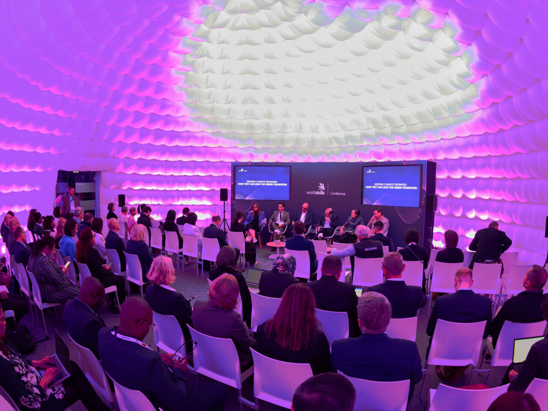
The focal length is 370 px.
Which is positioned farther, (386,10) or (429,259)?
(429,259)

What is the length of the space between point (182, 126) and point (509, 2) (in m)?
9.42

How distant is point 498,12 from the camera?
4.59 m

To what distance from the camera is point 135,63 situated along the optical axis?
315 inches

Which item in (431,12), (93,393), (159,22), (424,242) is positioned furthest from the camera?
(424,242)

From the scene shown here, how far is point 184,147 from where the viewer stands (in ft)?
41.6

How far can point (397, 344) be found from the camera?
2346mm

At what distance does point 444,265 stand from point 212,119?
8923mm

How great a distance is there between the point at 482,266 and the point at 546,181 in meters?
2.54

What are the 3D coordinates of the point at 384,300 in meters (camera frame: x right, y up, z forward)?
(0.74, -0.64, 2.47)

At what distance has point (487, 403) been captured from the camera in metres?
2.12

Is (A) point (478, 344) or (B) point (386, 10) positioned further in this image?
(B) point (386, 10)

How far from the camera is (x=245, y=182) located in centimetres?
1229

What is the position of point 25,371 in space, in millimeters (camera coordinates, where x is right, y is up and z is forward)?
(-1617, -1082, 2393)

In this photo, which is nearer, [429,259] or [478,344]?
[478,344]

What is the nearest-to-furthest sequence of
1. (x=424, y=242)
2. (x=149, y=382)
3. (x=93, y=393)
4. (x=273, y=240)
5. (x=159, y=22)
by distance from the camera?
(x=149, y=382) → (x=93, y=393) → (x=159, y=22) → (x=424, y=242) → (x=273, y=240)

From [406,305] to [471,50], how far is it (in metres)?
4.93

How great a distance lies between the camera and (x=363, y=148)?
11648 millimetres

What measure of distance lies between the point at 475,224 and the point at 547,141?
3.75 meters

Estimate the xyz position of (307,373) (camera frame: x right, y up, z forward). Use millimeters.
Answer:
(222, -1106, 2426)

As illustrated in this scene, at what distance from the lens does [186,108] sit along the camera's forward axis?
11.1 meters

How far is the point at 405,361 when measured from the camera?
7.59ft

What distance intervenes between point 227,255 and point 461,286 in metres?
2.54
